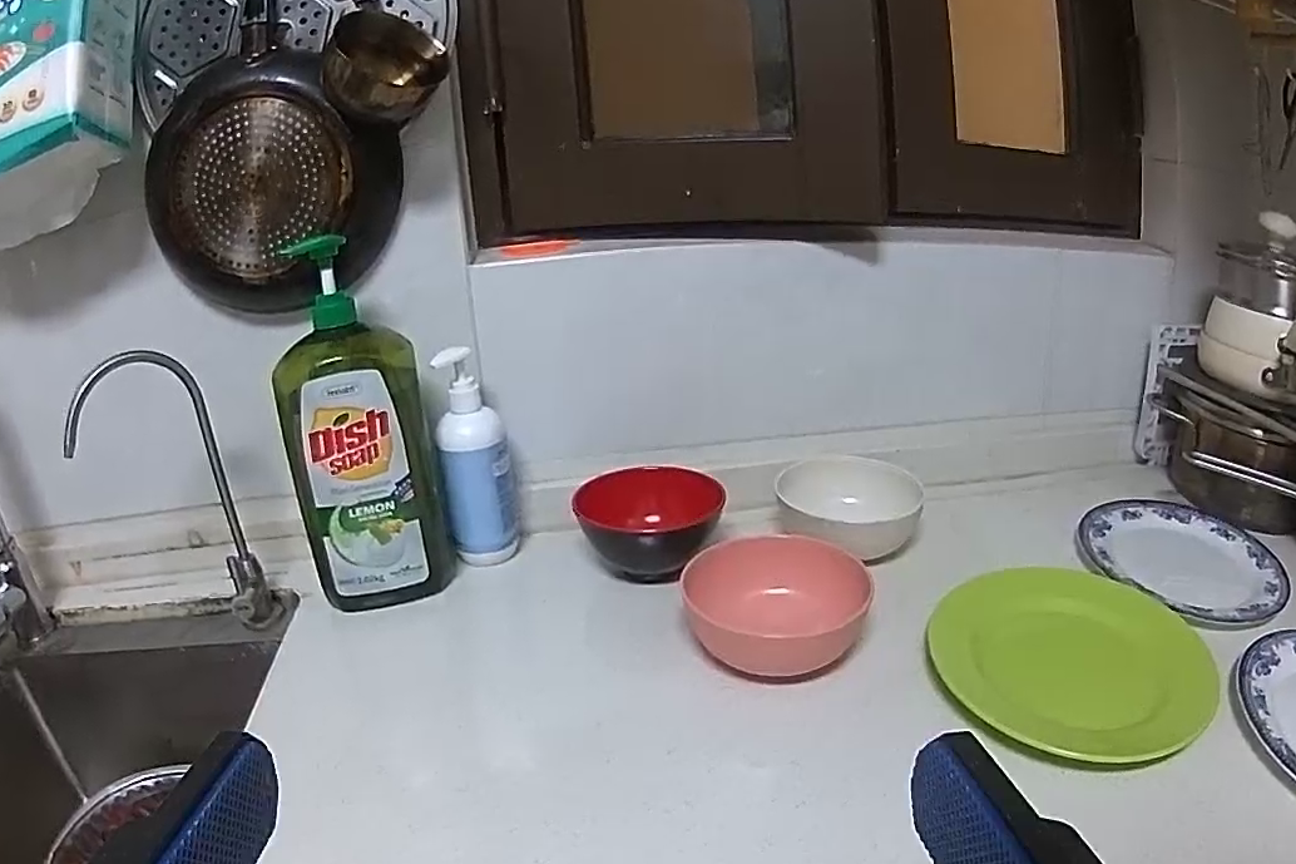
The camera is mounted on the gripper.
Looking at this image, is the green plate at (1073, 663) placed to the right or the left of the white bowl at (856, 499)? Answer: right
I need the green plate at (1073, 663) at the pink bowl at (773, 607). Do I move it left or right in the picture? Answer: left
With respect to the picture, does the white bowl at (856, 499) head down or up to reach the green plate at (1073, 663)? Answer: down
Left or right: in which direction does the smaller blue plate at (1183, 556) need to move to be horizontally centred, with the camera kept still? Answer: left
